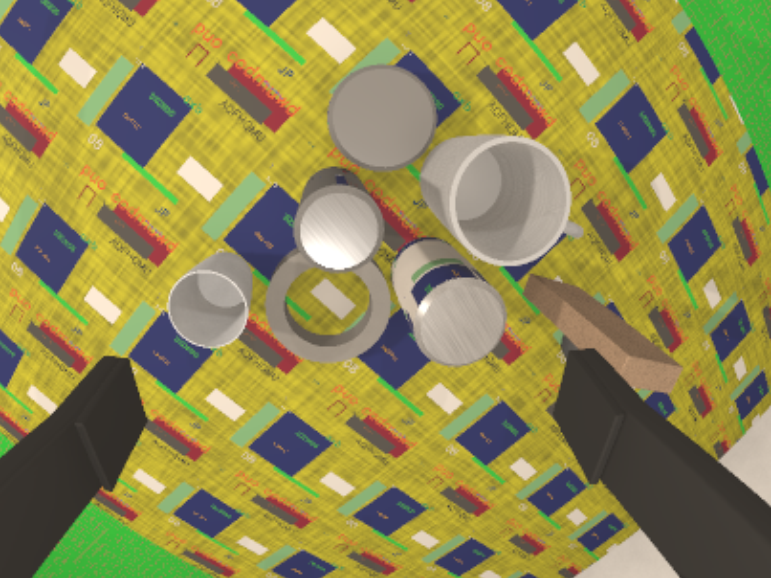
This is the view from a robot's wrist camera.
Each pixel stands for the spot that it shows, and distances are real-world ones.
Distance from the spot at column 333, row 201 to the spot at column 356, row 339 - 7.1 in
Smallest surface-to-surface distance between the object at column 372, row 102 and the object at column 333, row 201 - 0.3 in
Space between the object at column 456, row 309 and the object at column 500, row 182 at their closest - 0.5 in
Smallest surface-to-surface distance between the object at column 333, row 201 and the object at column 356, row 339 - 0.4 in
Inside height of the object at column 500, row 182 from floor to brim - 4.5 in
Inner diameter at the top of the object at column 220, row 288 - 2.4 in
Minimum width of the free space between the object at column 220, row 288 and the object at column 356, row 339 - 0.5 in
